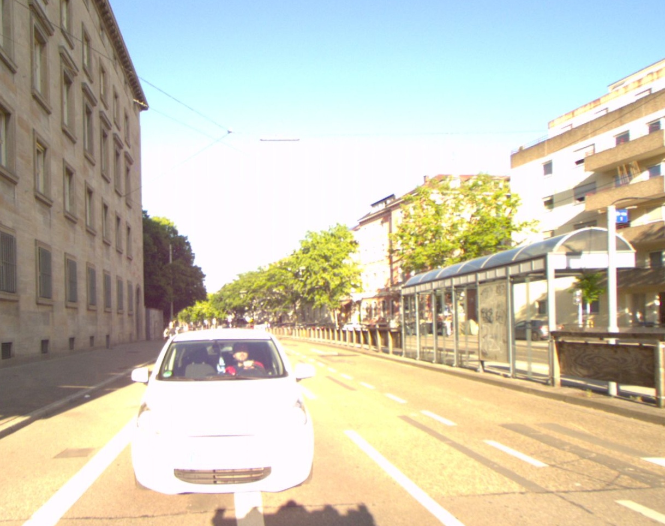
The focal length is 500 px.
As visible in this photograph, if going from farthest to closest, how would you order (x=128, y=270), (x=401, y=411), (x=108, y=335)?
(x=128, y=270) > (x=108, y=335) > (x=401, y=411)

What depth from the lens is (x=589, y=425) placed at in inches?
316

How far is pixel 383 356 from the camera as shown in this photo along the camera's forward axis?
66.0 ft

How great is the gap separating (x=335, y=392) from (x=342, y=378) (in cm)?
268

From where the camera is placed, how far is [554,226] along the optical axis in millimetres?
44345

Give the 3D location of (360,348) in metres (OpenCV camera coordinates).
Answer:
(1.12, 4.37, 25.54)

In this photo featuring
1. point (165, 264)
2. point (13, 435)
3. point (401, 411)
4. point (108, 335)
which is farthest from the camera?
point (165, 264)

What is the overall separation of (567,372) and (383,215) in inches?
2316

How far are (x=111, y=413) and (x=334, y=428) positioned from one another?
14.1 feet

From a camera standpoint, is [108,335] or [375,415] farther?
[108,335]

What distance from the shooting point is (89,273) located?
77.4 ft

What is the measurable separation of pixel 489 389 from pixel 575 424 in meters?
3.55

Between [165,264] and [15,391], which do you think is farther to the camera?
[165,264]

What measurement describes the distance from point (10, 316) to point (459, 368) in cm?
1406

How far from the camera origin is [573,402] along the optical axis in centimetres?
922

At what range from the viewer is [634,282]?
36635 millimetres

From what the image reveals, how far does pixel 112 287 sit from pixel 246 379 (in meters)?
26.2

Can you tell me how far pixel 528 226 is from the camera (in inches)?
1735

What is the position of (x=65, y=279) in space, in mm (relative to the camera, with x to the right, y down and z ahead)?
(-11831, 623, 20066)

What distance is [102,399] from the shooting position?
10.3 meters

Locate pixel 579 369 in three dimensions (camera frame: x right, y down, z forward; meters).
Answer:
(4.18, 1.96, 9.72)

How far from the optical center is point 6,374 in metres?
13.3

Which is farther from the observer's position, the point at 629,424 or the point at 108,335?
the point at 108,335
